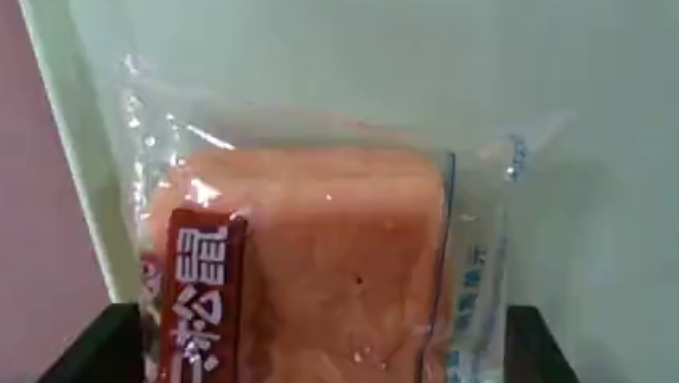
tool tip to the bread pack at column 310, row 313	13 millimeters
